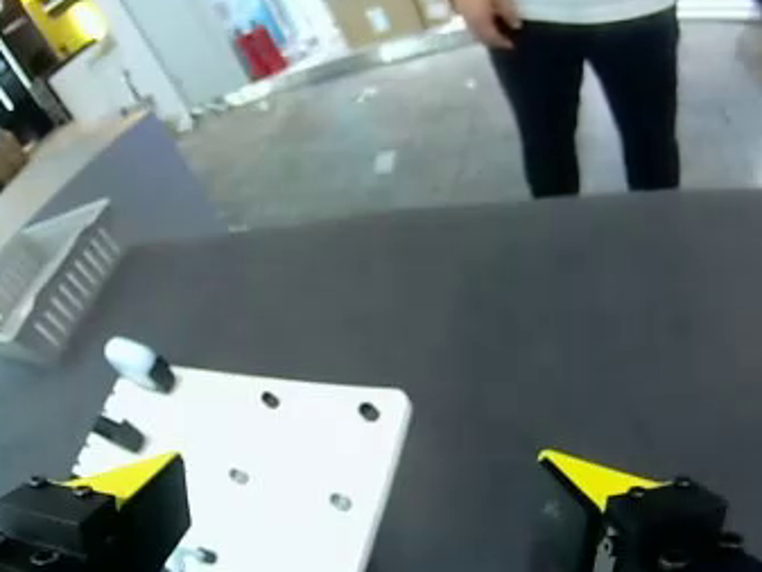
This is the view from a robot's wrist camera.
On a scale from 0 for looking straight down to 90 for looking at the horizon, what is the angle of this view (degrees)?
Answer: 47
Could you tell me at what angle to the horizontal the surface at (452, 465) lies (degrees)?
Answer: 0
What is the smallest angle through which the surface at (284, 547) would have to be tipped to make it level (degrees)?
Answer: 1
